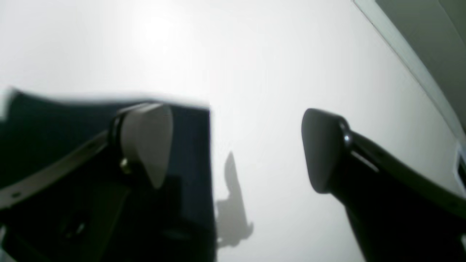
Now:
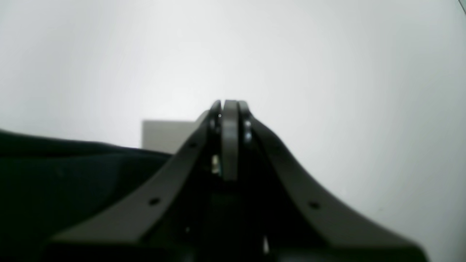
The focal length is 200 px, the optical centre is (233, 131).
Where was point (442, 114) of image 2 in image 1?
[342, 94]
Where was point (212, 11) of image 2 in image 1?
[180, 27]
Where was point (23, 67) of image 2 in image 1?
[63, 56]
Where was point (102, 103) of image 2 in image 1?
[111, 78]
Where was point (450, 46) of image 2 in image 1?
[341, 51]
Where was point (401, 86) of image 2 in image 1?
[309, 75]
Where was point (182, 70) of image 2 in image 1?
[162, 60]
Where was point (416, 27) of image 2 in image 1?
[315, 39]
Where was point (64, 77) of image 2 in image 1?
[88, 62]
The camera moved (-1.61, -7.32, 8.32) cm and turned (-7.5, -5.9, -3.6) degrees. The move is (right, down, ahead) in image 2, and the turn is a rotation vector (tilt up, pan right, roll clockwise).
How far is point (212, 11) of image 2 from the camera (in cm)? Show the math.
Match in image 1: (180, 27)
Lens distortion: small
Corrected for the turn = (180, 27) rotated by (7.5, 5.9, 3.6) degrees = (206, -9)
Parallax in y = -9 - 11 = -20 px
Pixels from centre = -9 - 131 = -140 px
Depth = (focal length * move down - pixels from centre * move ahead) / parallax = (200 * (-7.32) - (-140) * 8.32) / (-20) = (-1464 - (-1164.8)) / (-20) = -299.2 / (-20) = 15.0 cm
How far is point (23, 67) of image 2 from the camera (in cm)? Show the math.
Match in image 1: (63, 56)
Lens distortion: small
Corrected for the turn = (63, 56) rotated by (7.5, 5.9, 3.6) degrees = (92, 22)
Parallax in x = 92 - 23 = 69 px
Pixels from centre = 92 - 233 = -141 px
Depth = (focal length * move right - pixels from centre * move ahead) / parallax = (200 * (-1.61) - (-141) * 8.32) / 69 = (-322 - (-1173.12)) / 69 = 851.12 / 69 = 12.3 cm
